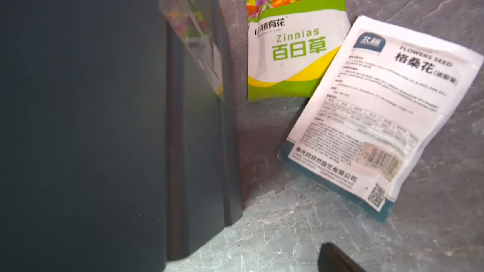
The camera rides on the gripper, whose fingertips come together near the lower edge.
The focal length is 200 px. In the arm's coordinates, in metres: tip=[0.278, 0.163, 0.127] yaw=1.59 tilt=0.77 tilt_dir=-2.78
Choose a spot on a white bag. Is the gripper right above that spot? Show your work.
White bag: pixel (386, 109)
Where the gripper would land: (258, 226)
Gap right in the image ~ 0.124 m
Gap up in the image ~ 0.102 m
Image right, in the arm's axes = (cos(yaw), sin(yaw)) = (cos(1.59), sin(1.59)) = (-0.019, 1.000)
Image up, in the arm's axes = (-sin(yaw), cos(yaw)) = (-1.000, -0.019)
Move = gap right * image right + gap up * image up = 0.124 * (-0.019, 1.000) + 0.102 * (-1.000, -0.019) = (-0.104, 0.122) m
New position = tip + move = (0.278, 0.163) + (-0.104, 0.122) = (0.174, 0.285) m
Length of the move = sqrt((-0.104)**2 + 0.122**2) = 0.160 m
Lined up (within 0.02 m)? 0.160 >= 0.02, so no
